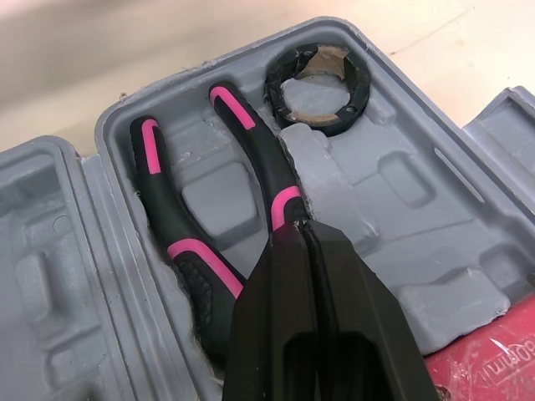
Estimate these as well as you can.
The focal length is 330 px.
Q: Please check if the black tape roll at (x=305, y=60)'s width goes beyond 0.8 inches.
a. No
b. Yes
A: b.
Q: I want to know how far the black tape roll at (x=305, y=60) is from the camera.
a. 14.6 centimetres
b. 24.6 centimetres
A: a.
